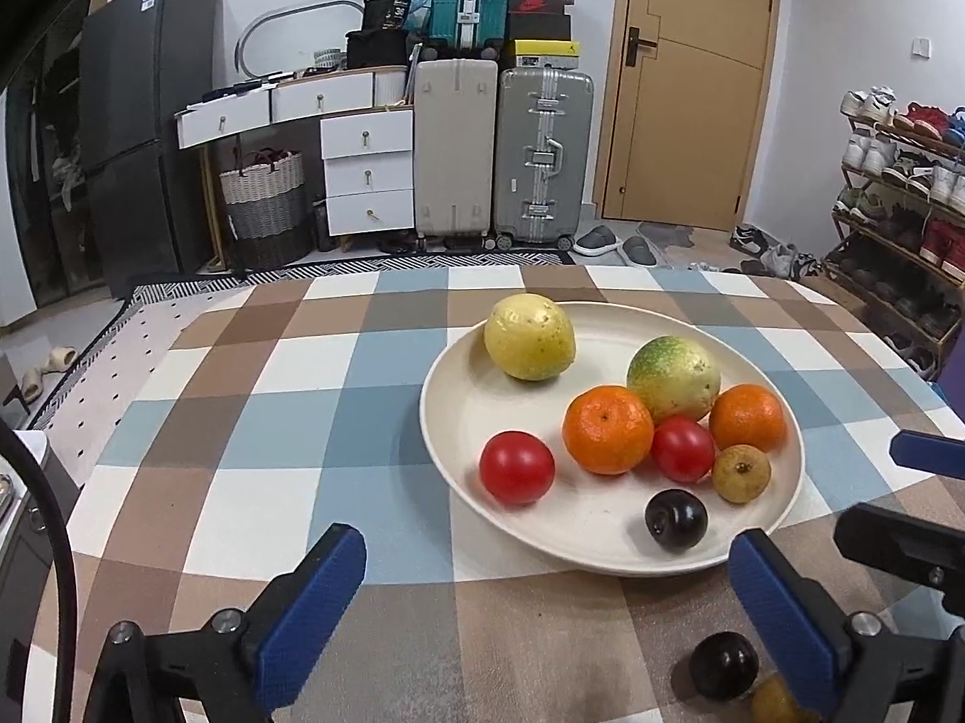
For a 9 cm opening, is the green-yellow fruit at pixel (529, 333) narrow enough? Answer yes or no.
Yes
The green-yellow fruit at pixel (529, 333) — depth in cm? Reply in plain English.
The distance between the lens and the green-yellow fruit at pixel (529, 333) is 22.7 cm.
